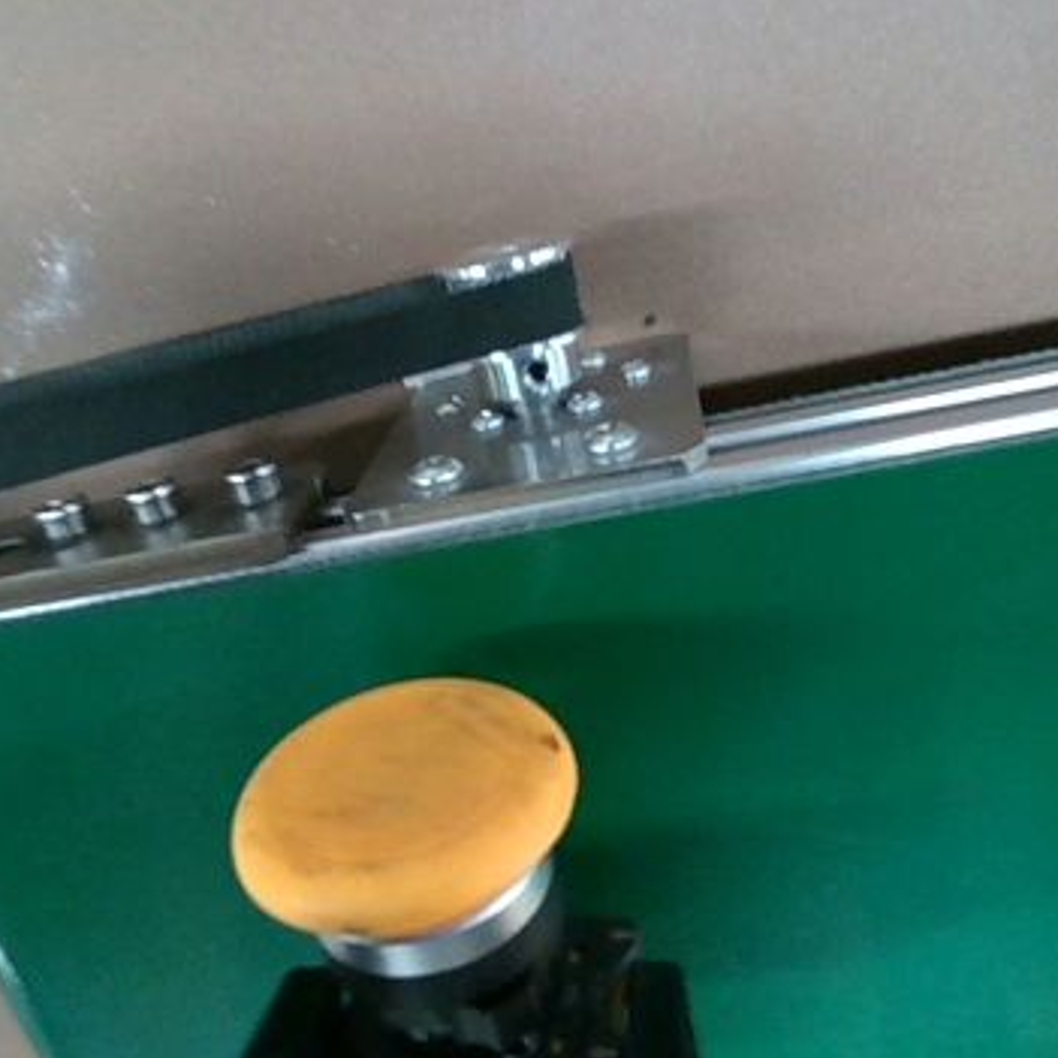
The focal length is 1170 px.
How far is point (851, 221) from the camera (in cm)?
19.9
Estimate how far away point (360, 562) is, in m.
0.154
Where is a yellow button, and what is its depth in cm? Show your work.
Position in the image: (411, 800)
Edge pixels: (236, 869), (571, 750)
Size in pixels = √((571 − 236)² + (869 − 750)²) = 356 px
Actual size ≈ 3.9 cm
Depth = focal length × actual size ÷ size in pixels = 1170 × 3.9 ÷ 356 = 12.8 cm
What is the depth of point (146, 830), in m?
0.176
